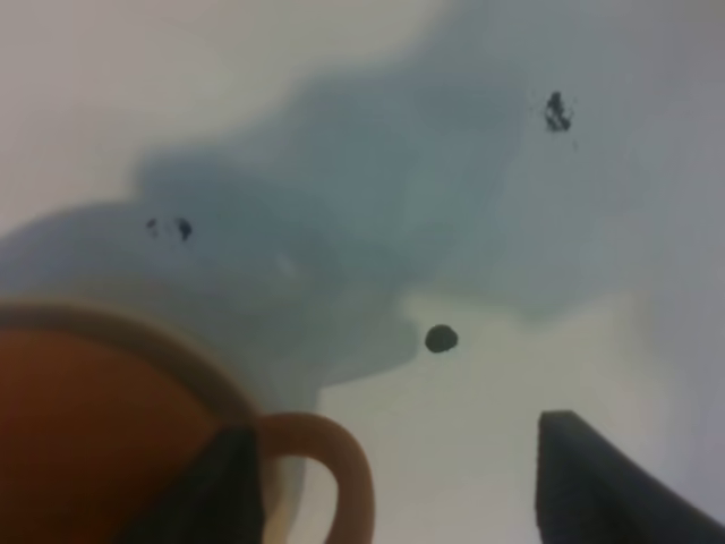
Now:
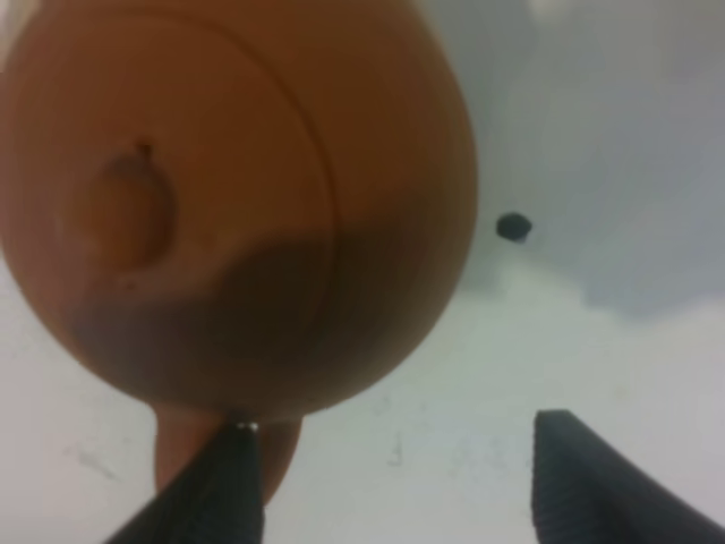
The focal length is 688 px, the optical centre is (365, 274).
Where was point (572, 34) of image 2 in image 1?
[383, 423]
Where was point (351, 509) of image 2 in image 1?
out of view
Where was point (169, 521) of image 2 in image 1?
on the gripper
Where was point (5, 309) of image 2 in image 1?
out of view
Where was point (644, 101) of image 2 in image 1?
[433, 475]
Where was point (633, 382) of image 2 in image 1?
out of view
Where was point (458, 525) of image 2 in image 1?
out of view
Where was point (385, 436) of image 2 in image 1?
out of view
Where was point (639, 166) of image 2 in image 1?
[426, 520]
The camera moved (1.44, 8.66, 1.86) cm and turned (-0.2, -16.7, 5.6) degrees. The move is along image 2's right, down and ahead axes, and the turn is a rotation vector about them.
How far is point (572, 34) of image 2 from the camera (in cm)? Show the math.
Same point in image 1: (383, 423)
Lens distortion: small
Without the rotation = (383, 423) rotated by (0.2, 16.7, -5.6) degrees = (606, 416)
Shift in y = 416 - 34 = 382 px
Pixels from centre = 416 - 274 = 142 px
Depth = (focal length * move down - pixels from centre * move ahead) / shift = (688 * 8.66 - 142 * 1.86) / 382 = (5958.08 - 264.12) / 382 = 5693.96 / 382 = 14.9 cm
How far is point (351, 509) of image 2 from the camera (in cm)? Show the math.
Same point in image 1: out of view, so can't triangulate
Depth: about 19.7 cm
